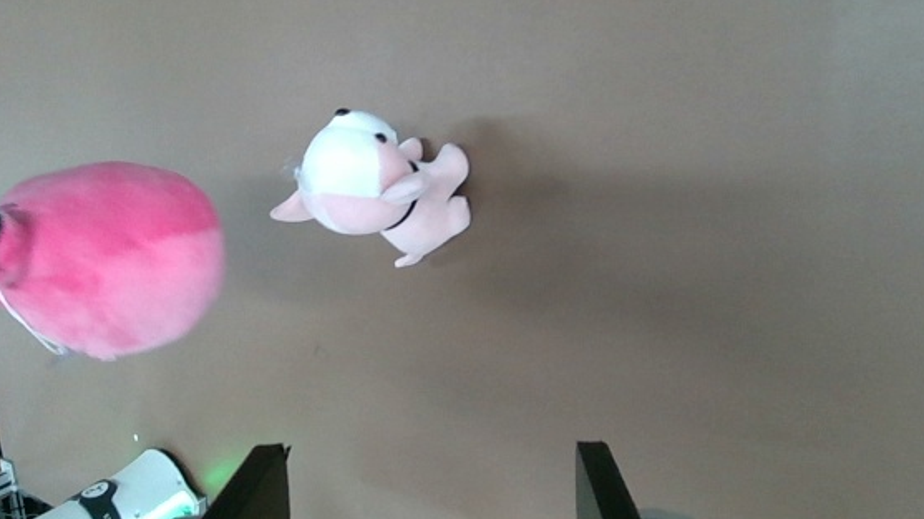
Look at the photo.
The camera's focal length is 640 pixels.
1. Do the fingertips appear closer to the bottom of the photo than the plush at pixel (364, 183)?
yes
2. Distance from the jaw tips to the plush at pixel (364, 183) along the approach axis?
about 40.6cm
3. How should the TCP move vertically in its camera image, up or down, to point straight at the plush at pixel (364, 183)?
up
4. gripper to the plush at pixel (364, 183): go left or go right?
left
